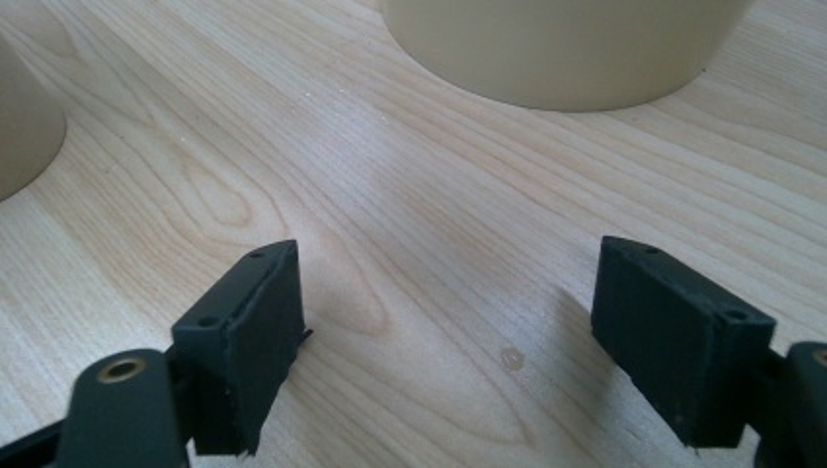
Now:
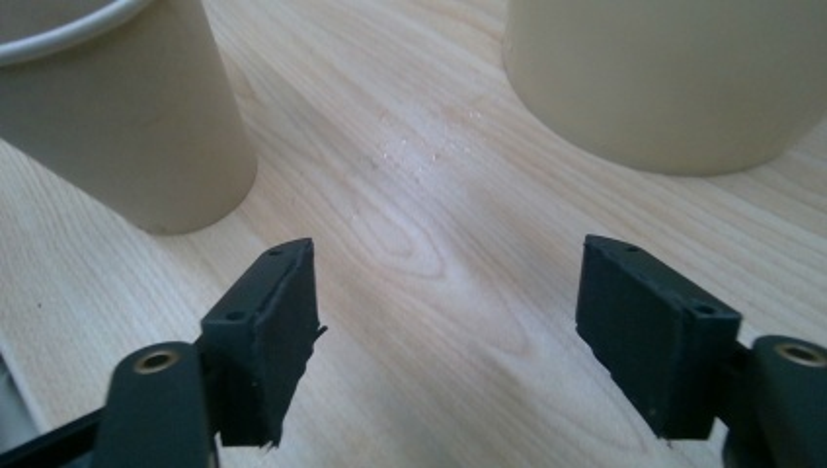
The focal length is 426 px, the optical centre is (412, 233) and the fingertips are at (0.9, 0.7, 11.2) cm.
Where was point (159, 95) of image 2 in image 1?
out of view
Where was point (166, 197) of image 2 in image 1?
out of view
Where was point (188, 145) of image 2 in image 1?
out of view
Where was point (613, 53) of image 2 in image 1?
out of view
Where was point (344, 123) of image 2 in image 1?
[183, 79]
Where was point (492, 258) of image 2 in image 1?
[350, 221]
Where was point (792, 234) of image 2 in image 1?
[703, 167]
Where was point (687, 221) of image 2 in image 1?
[585, 160]
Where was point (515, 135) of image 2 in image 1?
[388, 79]
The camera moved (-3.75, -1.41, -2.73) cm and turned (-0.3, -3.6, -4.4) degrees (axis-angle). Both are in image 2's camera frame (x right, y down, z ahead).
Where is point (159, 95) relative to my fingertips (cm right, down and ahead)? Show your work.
Match in image 1: out of view, so can't triangulate
Depth ≈ 10.8 cm
Right of the camera = (x - centre x) · depth / focal length = (159 - 412) · 10.8 / 426 = -6.4 cm
Down from the camera = (y - centre y) · depth / focal length = (95 - 233) · 10.8 / 426 = -3.5 cm
From the fingertips = (right, down, depth) - fingertips = (-6.4, -3.5, 10.8) - (0.9, 0.7, 11.2) = (-7.3, -4.2, -0.4) cm
Between the fingers? no
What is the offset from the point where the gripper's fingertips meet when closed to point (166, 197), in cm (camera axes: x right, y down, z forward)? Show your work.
Match in image 1: out of view, so can't triangulate
Depth ≈ 13.4 cm
Right of the camera = (x - centre x) · depth / focal length = (166 - 412) · 13.4 / 426 = -7.7 cm
Down from the camera = (y - centre y) · depth / focal length = (197 - 233) · 13.4 / 426 = -1.1 cm
From the fingertips = (right, down, depth) - fingertips = (-7.7, -1.1, 13.4) - (0.9, 0.7, 11.2) = (-8.6, -1.8, 2.2) cm
Between the fingers? no
